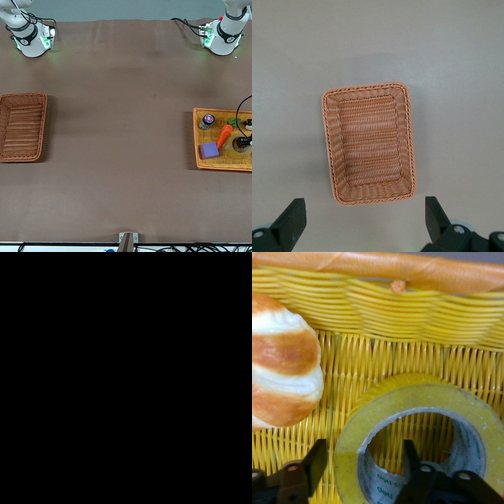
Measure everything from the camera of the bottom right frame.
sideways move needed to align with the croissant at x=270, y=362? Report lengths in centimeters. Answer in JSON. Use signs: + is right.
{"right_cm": -5}
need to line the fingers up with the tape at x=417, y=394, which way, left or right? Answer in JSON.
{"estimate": "right"}
